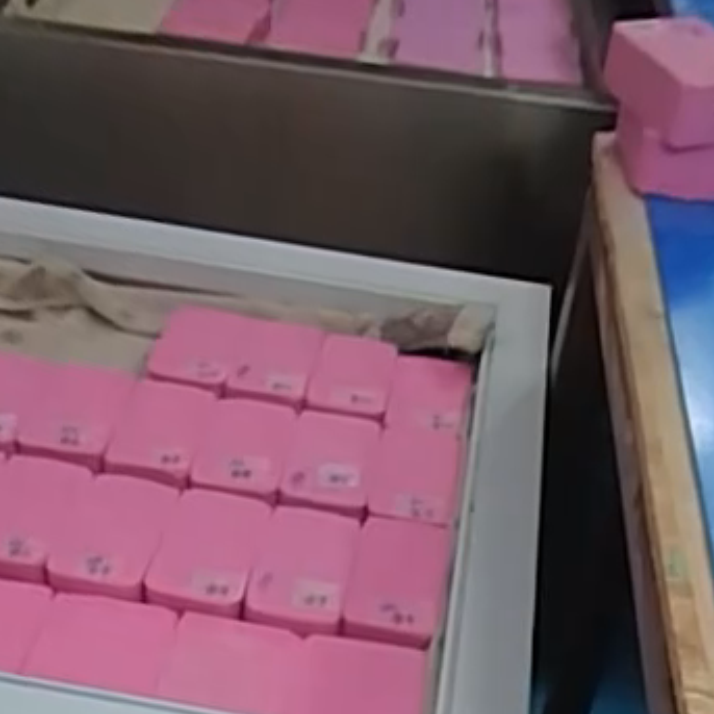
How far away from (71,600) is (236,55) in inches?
17.43

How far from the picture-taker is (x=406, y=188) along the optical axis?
0.90 m

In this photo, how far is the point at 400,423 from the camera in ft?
2.12

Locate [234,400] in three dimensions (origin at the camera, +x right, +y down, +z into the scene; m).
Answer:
(-0.068, 0.024, 0.644)

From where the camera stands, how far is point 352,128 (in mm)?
866

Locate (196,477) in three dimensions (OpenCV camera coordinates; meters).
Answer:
(-0.082, 0.062, 0.591)

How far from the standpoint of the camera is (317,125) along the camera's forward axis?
0.86 metres

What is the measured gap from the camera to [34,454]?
0.59 metres

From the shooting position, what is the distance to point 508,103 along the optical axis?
84.0 cm

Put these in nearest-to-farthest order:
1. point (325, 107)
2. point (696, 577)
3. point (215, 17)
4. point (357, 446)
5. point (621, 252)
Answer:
point (696, 577), point (621, 252), point (357, 446), point (325, 107), point (215, 17)

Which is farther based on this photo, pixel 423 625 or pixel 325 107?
pixel 325 107

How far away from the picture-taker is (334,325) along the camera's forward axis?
0.71 m

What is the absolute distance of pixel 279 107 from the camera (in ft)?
2.83

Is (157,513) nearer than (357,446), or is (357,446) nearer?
(157,513)

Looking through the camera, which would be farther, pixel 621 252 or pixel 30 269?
pixel 30 269

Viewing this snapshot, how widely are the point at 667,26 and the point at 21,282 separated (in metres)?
0.41

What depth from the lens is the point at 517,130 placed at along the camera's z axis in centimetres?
85.2

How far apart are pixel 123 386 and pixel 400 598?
0.20 metres

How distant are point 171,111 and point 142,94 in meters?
0.02

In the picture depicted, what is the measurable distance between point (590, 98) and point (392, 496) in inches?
15.11

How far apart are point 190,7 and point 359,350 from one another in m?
0.56

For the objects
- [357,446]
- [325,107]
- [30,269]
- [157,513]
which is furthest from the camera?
[325,107]

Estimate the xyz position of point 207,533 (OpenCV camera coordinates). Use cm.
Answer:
(-7.2, 8.5, 55.5)
